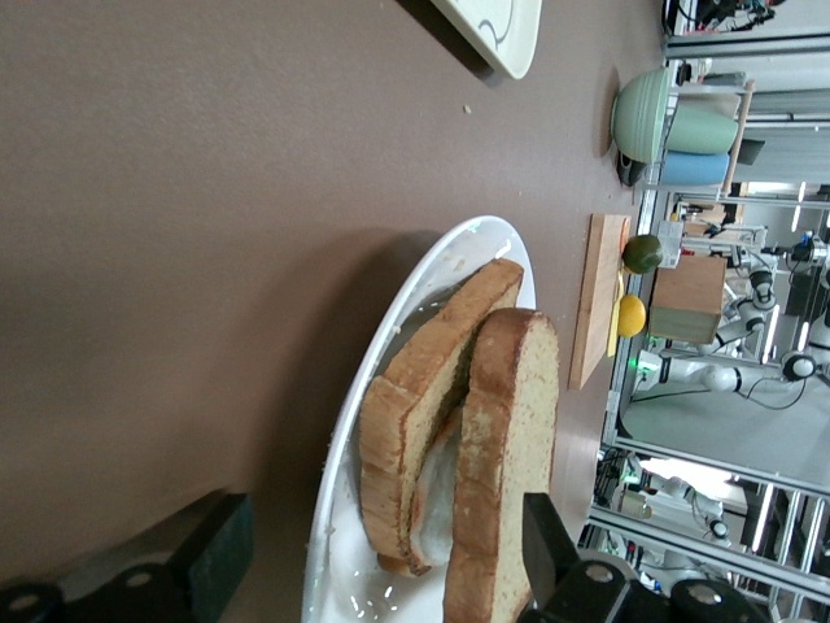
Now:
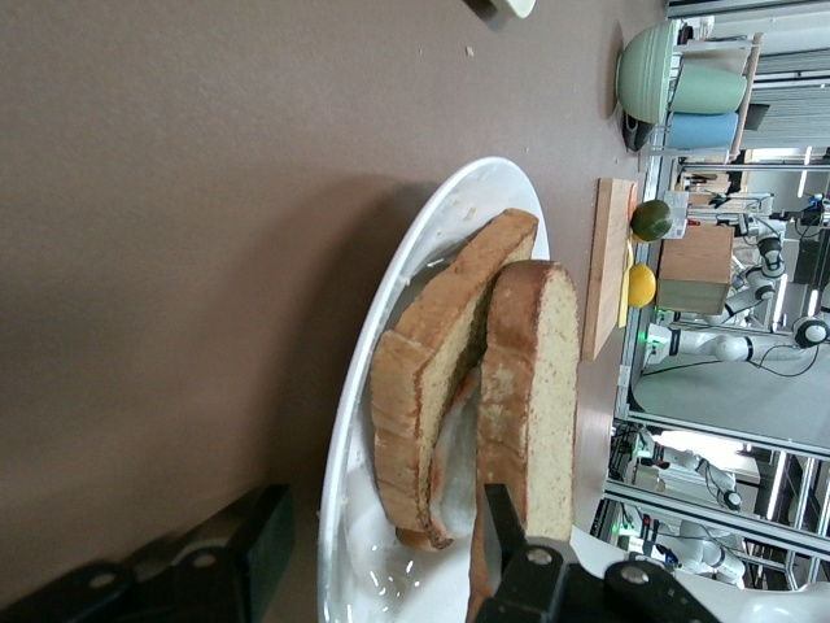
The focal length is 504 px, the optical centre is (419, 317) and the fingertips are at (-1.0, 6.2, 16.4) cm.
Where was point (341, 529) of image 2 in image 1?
[327, 553]
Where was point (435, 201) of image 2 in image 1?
[427, 261]
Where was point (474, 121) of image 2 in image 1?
[469, 172]
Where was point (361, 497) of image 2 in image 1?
[346, 525]
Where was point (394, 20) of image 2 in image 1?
[397, 89]
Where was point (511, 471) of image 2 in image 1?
[486, 508]
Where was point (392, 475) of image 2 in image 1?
[376, 506]
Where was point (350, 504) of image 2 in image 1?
[336, 530]
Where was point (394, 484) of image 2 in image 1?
[378, 514]
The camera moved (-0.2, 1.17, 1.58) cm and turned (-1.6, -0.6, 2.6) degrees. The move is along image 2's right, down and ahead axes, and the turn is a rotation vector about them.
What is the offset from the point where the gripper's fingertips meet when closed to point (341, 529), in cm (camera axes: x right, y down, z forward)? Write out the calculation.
Match in image 1: (327, 553)
Lens distortion: small, but the point shifts too little to triangulate reliably
Depth ≈ 15.3 cm
Right of the camera = (x − centre x) × depth ÷ focal length = (341 − 419) × 15.3 ÷ 504 = -2.4 cm
Down from the camera = (y − centre y) × depth ÷ focal length = (529 − 317) × 15.3 ÷ 504 = 6.4 cm
From the fingertips = (right, down, depth) − fingertips = (-2.4, 6.4, 15.3) − (-1.0, 6.2, 16.4) = (-1.4, 0.2, -1.1) cm
If I closed now, would that point be between the fingertips? yes
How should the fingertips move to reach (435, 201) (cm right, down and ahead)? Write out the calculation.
Match in image 1: (427, 261)
Lens distortion: small
With the camera's turn undone = (427, 261) rotated by (1.6, 0.6, -2.6) degrees = (429, 246)
Disparity in y = 246 − 201 = 45 px
Pixels from centre = 246 − 317 = -71 px
Depth = (focal length × move down − pixels from centre × move ahead) ÷ disparity = (504 × 1.17 − (-71) × 1.58) ÷ 45 = (589.68 − (-112.18)) ÷ 45 = 701.86 ÷ 45 = 15.6 cm
Right of the camera = (x − centre x) × depth ÷ focal length = (435 − 419) × 15.6 ÷ 504 = 0.5 cm
Down from the camera = (y − centre y) × depth ÷ focal length = (201 − 317) × 15.6 ÷ 504 = -3.6 cm
From the fingertips = (right, down, depth) − fingertips = (0.5, -3.6, 15.6) − (-1.0, 6.2, 16.4) = (1.5, -9.8, -0.8) cm
If I closed now, would that point be between the fingertips? no
